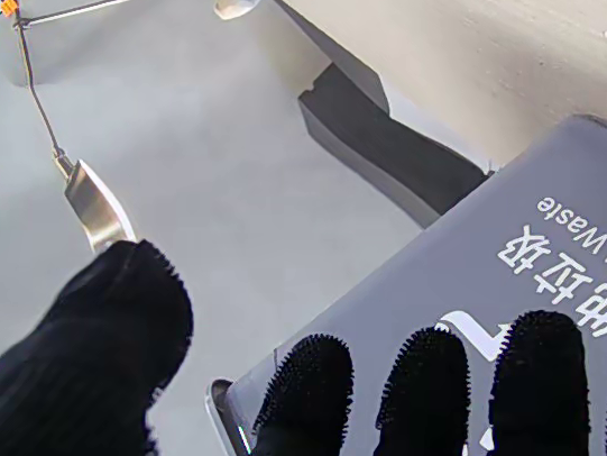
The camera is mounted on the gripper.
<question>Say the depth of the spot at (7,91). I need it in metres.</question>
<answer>0.944 m</answer>
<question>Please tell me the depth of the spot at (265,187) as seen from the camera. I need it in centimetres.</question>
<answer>77.5 cm</answer>
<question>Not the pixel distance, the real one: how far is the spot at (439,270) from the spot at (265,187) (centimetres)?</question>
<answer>49.6 cm</answer>
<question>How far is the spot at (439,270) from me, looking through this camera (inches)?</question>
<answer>11.7 in</answer>
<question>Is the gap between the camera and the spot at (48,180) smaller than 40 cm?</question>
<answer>no</answer>
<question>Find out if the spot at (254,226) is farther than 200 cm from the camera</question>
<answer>no</answer>
